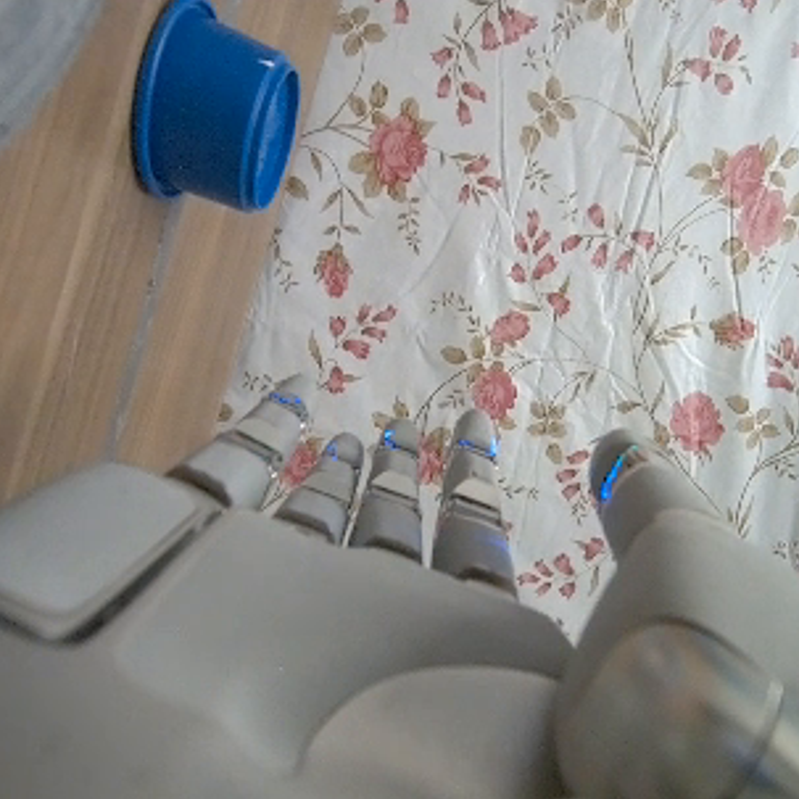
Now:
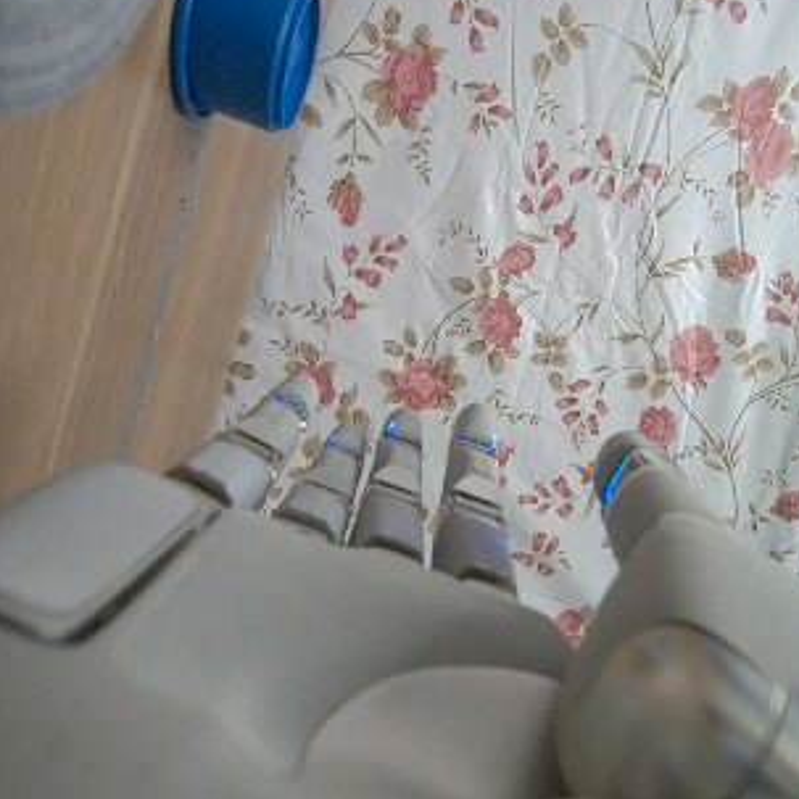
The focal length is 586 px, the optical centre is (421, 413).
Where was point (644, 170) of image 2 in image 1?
[637, 237]
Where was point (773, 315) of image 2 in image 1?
[776, 380]
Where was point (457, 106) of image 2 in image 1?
[446, 177]
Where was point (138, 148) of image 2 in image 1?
[93, 234]
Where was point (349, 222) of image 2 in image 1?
[336, 293]
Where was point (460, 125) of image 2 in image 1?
[449, 195]
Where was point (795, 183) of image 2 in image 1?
[789, 248]
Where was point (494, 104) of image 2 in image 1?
[483, 174]
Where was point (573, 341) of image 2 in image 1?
[571, 411]
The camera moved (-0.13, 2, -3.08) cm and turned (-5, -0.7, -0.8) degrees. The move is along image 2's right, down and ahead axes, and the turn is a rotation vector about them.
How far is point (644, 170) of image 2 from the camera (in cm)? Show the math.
Same point in image 1: (637, 237)
Lens distortion: small, but non-square pixels can throw off triangulation
Depth ≈ 61.8 cm
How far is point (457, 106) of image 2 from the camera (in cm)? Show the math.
Same point in image 1: (446, 177)
Lens distortion: small, but non-square pixels can throw off triangulation
Depth ≈ 59.0 cm
